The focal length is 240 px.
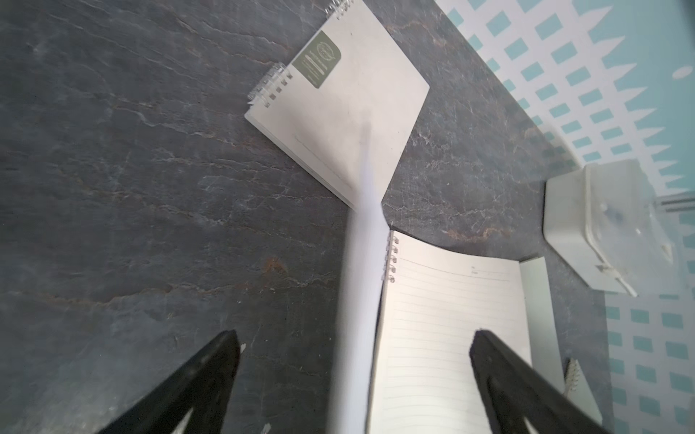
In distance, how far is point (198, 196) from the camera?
0.181 meters

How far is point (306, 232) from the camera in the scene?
8.72 inches

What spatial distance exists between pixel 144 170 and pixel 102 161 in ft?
0.070

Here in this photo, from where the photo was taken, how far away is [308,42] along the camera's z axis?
0.254 metres

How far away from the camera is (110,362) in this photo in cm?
14.4

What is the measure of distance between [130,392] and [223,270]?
0.263ft

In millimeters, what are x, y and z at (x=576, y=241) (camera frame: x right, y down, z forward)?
(399, 51, 429)

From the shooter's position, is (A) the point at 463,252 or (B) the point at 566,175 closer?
(A) the point at 463,252

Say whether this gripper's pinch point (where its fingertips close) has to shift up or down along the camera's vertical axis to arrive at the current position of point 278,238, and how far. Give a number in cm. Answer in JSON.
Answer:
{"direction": "up", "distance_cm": 2.8}

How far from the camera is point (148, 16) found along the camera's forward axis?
18.2 cm

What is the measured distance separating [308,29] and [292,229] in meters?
0.202

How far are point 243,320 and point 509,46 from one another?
58.8cm

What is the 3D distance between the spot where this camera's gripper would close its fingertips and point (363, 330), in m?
0.153

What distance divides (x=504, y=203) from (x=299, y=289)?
0.375m

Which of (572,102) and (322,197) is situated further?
(572,102)

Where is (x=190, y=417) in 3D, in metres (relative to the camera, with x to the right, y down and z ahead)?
(-0.050, 0.061, 0.076)

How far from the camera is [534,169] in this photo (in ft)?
1.634

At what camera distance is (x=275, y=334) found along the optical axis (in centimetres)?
19.4

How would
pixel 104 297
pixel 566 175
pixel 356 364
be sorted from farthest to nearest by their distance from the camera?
pixel 566 175 > pixel 356 364 > pixel 104 297

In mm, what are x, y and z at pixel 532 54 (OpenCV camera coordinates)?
(339, -272, 452)

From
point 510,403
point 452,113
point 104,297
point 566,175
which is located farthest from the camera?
point 566,175

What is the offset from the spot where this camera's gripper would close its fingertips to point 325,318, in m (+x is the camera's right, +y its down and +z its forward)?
(-0.023, 0.040, 0.123)

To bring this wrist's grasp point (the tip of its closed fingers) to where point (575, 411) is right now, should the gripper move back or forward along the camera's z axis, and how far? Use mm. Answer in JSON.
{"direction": "back", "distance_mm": 35}

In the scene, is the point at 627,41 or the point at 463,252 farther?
the point at 627,41

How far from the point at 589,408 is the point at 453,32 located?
2.230 feet

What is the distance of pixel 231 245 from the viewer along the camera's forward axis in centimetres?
18.8

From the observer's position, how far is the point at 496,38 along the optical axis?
44.8cm
